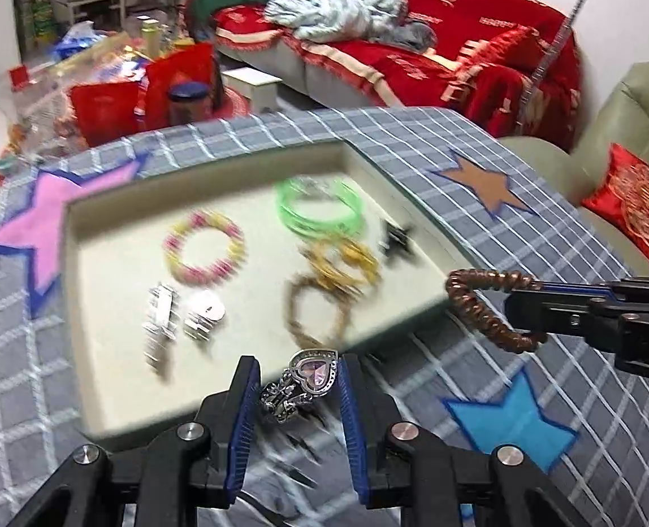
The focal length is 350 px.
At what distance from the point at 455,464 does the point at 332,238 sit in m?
0.230

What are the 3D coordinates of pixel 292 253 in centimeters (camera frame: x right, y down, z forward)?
(-2.5, -0.8, 27.7)

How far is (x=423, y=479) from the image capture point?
62mm

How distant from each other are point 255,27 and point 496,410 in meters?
2.113

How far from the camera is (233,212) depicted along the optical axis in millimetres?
300

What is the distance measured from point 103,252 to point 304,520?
24.9cm

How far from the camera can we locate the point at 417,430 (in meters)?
0.078

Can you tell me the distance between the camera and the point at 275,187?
335 millimetres

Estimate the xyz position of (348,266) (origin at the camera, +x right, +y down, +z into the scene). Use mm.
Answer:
(19, 3, 277)

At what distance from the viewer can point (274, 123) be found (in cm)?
44.0

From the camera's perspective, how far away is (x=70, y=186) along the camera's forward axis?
297 mm

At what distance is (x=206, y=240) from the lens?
0.273 metres

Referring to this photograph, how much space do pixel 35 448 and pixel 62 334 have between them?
8.7cm

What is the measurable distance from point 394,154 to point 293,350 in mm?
313

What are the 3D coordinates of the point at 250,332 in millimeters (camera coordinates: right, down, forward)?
(-48, 45, 224)

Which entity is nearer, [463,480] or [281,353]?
[463,480]

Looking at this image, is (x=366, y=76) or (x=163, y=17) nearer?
(x=163, y=17)

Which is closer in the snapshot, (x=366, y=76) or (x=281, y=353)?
(x=281, y=353)

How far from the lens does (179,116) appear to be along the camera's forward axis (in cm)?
65.8

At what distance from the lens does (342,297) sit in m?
0.253

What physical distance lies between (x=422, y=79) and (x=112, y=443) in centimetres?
127.5

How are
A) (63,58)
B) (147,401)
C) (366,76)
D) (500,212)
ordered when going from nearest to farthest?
1. (147,401)
2. (500,212)
3. (63,58)
4. (366,76)

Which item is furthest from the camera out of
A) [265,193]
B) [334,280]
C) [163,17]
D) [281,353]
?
[163,17]
